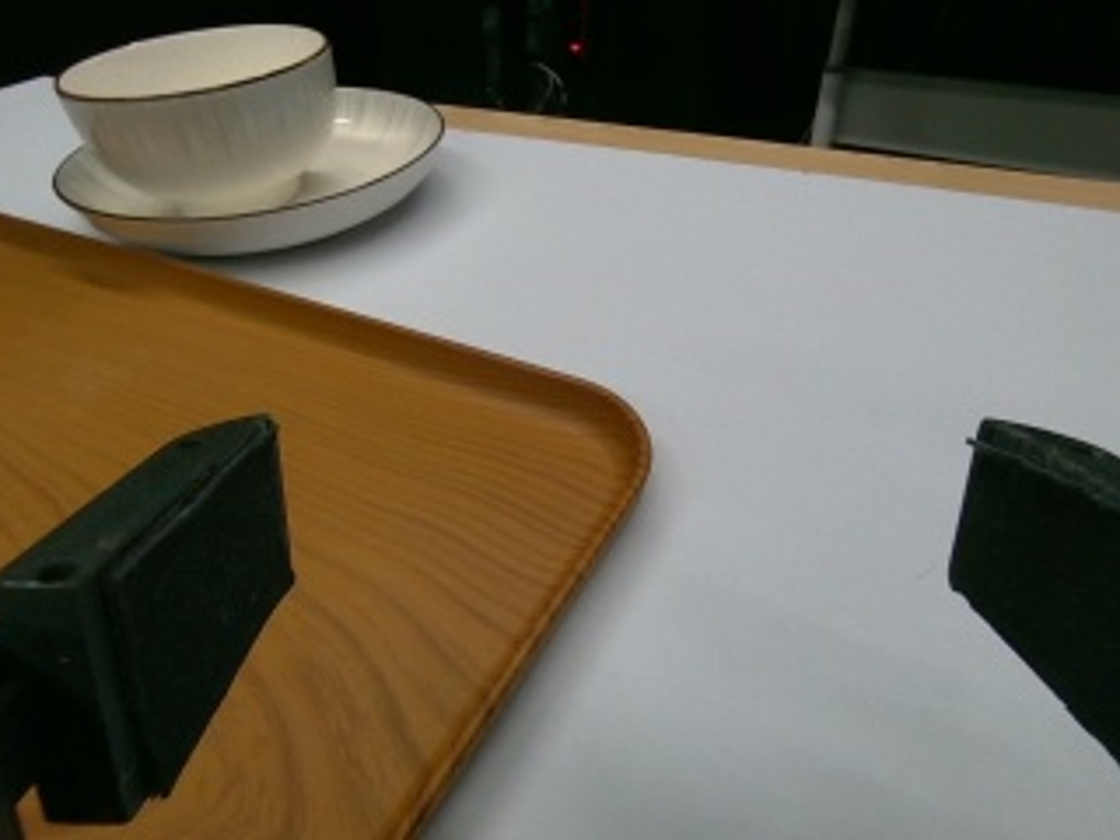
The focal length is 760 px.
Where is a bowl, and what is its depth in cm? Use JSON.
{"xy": [201, 110], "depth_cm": 30.1}
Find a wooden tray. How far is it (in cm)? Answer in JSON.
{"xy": [26, 348], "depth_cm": 28.0}
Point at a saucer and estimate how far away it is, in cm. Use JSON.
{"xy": [355, 159], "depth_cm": 39.4}
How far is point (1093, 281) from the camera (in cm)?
30.3
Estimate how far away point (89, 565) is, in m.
0.063
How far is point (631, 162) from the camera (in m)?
0.403
